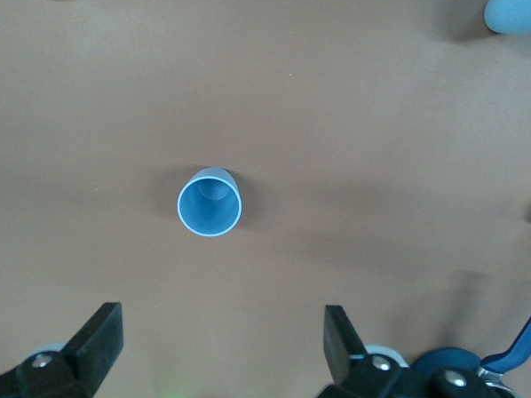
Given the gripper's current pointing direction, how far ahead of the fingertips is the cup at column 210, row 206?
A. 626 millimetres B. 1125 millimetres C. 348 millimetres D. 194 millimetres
C
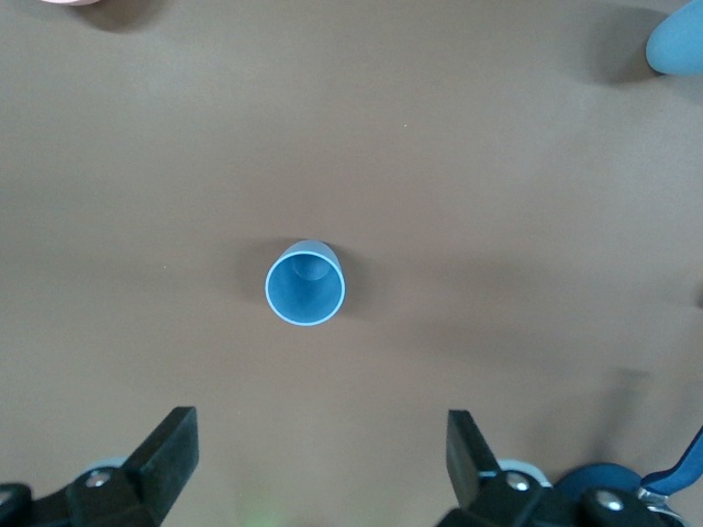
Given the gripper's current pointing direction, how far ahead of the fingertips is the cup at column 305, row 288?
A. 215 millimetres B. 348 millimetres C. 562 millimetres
B
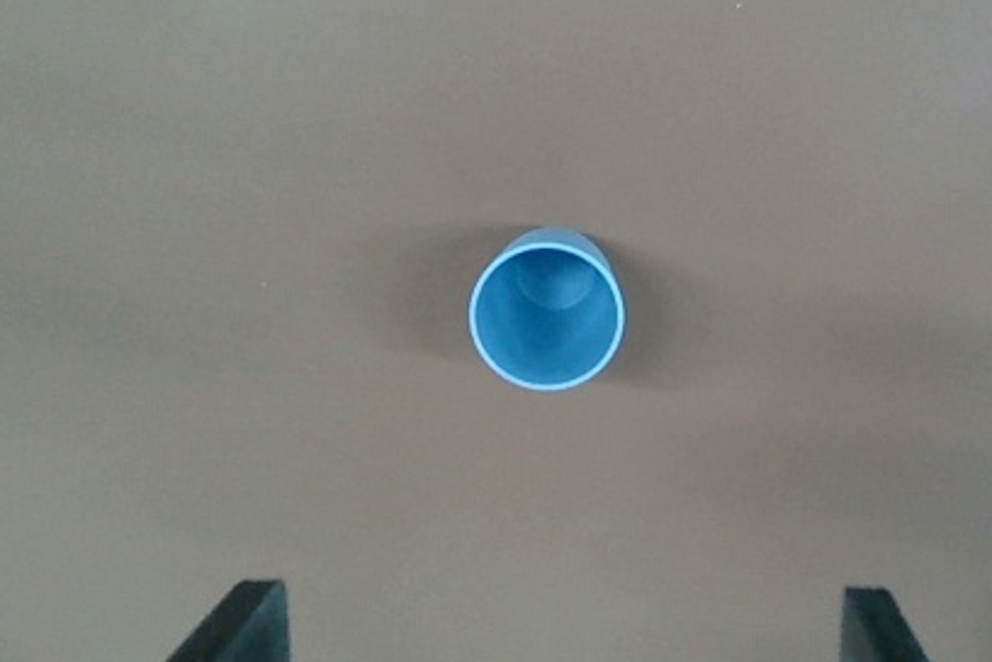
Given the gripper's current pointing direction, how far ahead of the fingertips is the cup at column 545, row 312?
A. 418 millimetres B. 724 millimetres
A
